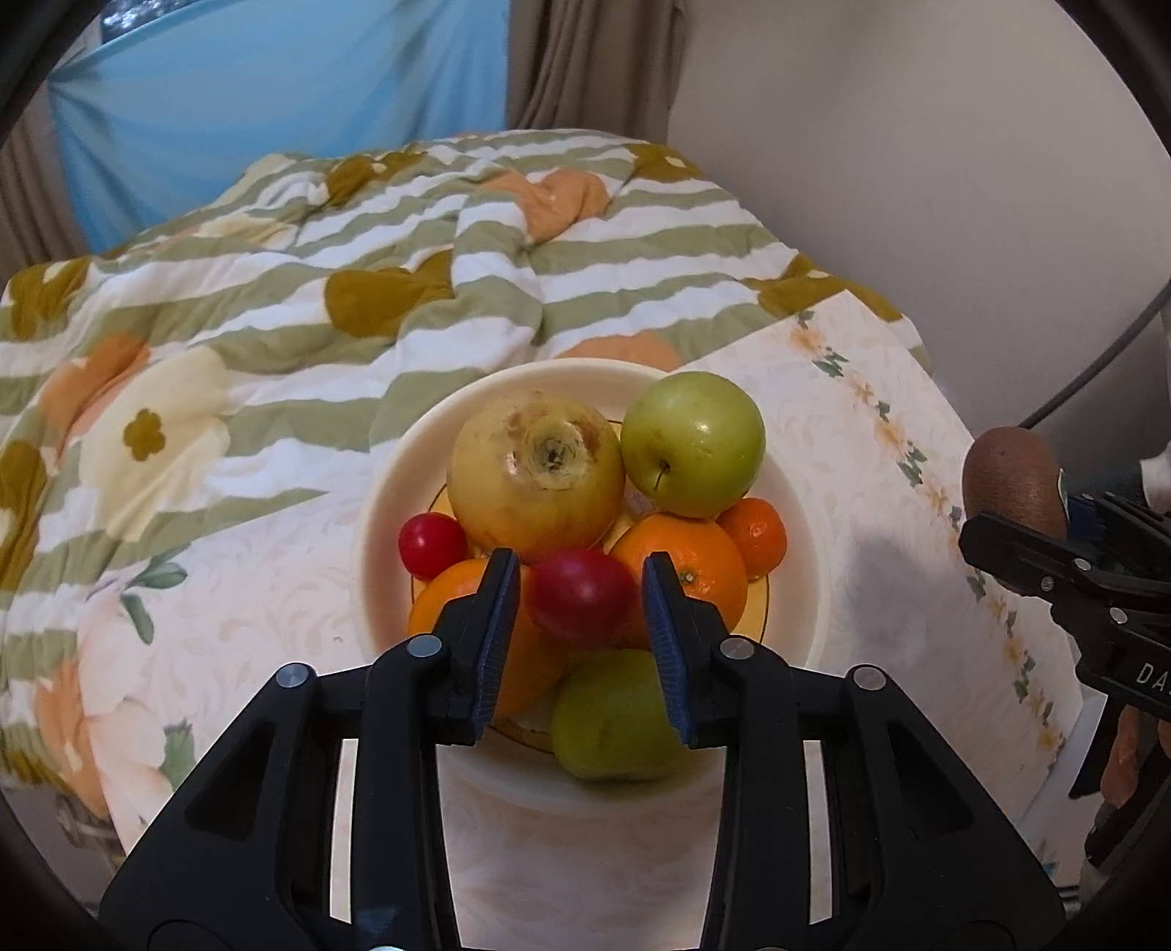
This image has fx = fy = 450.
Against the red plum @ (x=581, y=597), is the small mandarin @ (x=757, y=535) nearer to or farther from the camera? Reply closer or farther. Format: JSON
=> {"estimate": "farther"}
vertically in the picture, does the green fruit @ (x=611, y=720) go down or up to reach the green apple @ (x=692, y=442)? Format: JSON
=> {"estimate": "up"}
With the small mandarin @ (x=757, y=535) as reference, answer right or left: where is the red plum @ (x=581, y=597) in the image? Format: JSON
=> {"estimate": "left"}
